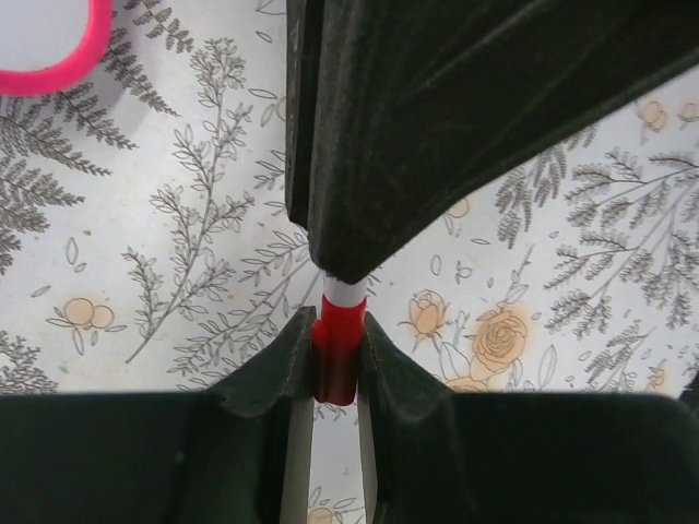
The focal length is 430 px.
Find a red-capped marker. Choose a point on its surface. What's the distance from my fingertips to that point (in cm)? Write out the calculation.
Where the fingertips would meet: pixel (337, 317), depth ~ 14.9 cm
Red-capped marker: pixel (339, 330), depth ~ 10.8 cm
Ahead = object depth - fingertip depth = 10.8 - 14.9 = -4.1 cm
Right of the fingertips ~ 0.1 cm
Down from the fingertips ~ -0.2 cm
Distance = sqrt(ahead**2 + right**2 + down**2) = sqrt((-4.1)**2 + 0.1**2 + (-0.2)**2) = 4.1 cm
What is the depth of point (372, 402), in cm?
8.5
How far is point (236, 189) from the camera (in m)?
0.16
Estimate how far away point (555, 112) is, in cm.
7.1
